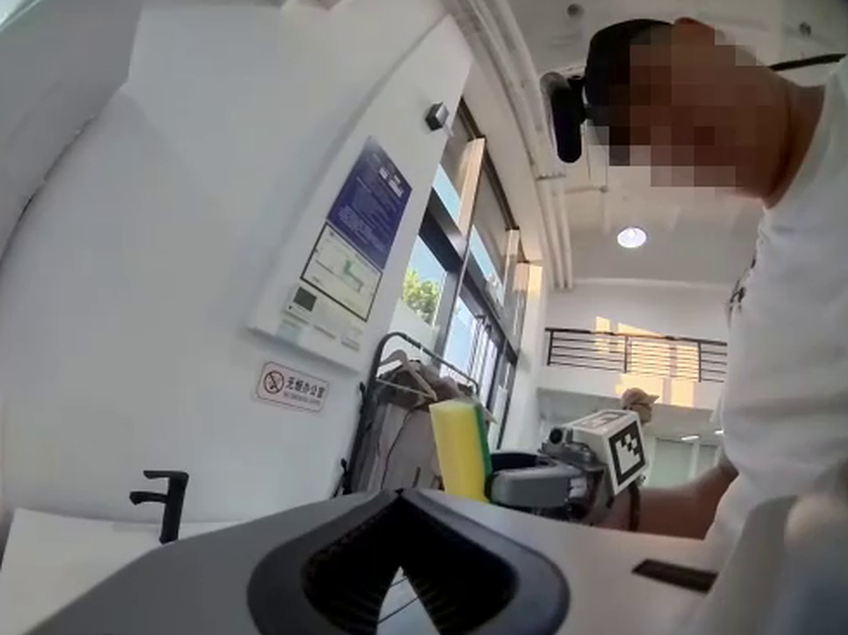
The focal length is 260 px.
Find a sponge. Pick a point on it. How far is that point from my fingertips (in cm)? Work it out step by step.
Where the fingertips would meet: pixel (418, 476), depth ≈ 11.0 cm
Sponge: pixel (457, 447), depth ≈ 21.0 cm
Forward = object depth - fingertip depth = 21.0 - 11.0 = 10.0 cm
Right of the fingertips ≈ 4.0 cm
Down from the fingertips ≈ 2.3 cm
Distance = √(forward² + right² + down²) = √(10.0² + 4.0² + 2.3²) = 11.0 cm
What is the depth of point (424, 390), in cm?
103.2
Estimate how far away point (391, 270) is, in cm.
106.2
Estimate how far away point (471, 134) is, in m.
2.799
